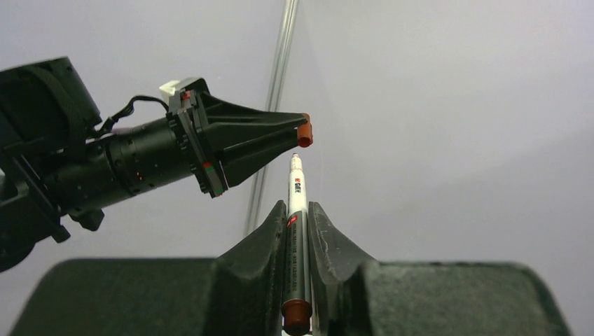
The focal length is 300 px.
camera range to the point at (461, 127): 68.9 centimeters
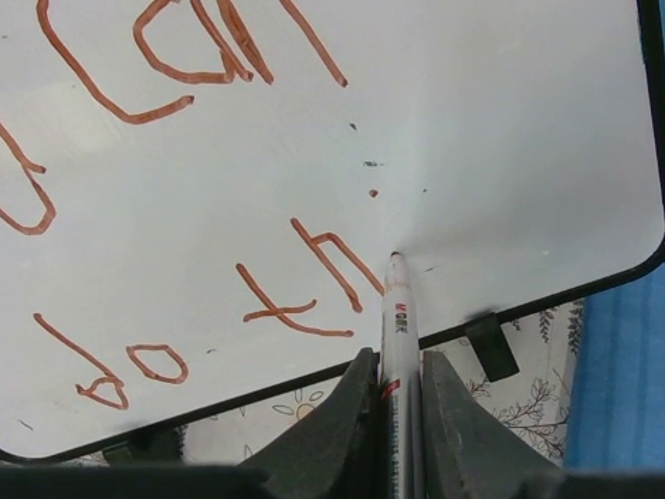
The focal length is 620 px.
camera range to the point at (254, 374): 24.7 centimeters
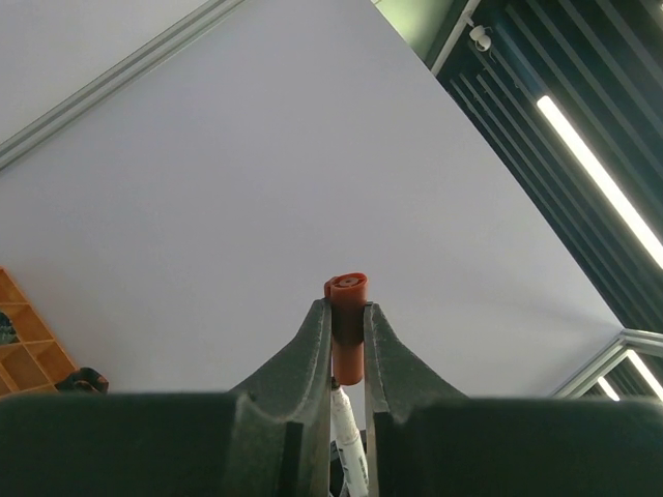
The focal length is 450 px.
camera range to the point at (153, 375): 85.8 centimeters
